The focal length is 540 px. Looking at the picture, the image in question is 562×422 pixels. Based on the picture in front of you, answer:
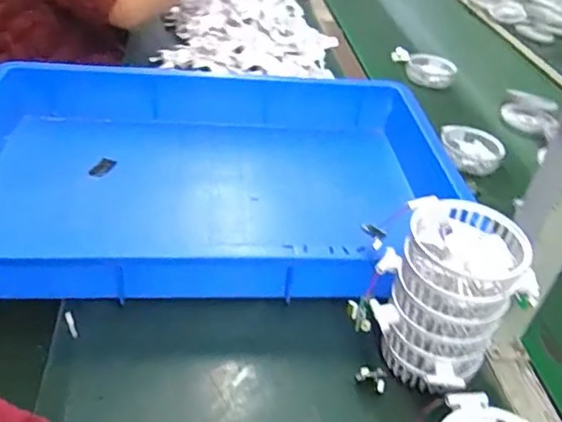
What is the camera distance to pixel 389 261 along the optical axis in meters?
0.461

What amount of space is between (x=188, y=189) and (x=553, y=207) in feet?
1.332

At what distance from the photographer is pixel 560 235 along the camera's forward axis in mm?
434

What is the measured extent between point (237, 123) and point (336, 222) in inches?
8.89

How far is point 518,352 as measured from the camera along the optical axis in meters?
0.509

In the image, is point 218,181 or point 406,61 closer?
point 218,181

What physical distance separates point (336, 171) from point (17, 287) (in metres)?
0.401

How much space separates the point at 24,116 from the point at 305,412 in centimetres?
53.4

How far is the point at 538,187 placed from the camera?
42.5 centimetres

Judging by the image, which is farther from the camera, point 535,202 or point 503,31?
point 503,31

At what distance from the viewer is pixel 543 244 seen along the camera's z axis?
437 mm

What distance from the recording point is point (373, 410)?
1.479ft

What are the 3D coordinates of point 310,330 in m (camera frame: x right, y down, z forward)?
(0.028, 0.114, 0.512)

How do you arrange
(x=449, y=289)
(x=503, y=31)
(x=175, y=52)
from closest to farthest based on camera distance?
1. (x=449, y=289)
2. (x=175, y=52)
3. (x=503, y=31)

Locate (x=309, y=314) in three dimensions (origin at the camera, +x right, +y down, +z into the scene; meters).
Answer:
(0.028, 0.101, 0.524)

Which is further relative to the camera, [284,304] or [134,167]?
[134,167]

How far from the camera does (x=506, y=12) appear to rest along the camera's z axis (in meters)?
1.275

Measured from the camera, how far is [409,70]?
100.6 centimetres

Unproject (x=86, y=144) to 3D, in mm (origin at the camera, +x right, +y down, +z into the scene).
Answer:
(-253, -87, 698)

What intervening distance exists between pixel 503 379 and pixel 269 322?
0.219 metres

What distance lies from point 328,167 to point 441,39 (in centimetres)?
95.3

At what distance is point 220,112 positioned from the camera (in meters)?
0.764

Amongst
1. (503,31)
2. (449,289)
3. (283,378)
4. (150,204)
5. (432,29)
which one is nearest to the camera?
(449,289)
